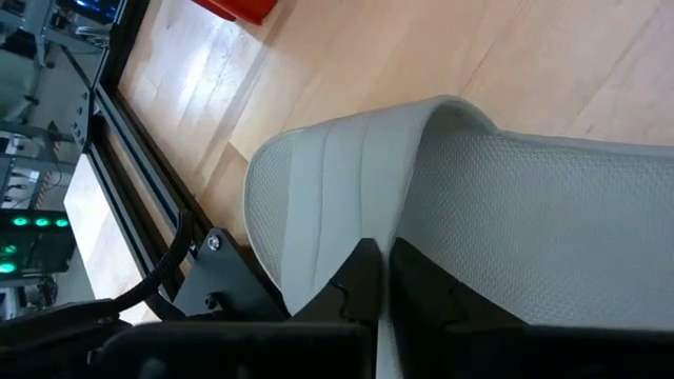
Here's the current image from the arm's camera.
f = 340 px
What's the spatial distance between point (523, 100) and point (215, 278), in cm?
About 19.7 cm apart.
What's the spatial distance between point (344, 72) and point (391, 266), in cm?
About 14.9 cm apart.
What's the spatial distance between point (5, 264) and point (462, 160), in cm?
About 343.9 cm apart.
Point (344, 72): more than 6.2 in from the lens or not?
Yes.
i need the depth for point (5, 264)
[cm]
245.4 cm from the camera.
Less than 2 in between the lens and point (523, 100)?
No.
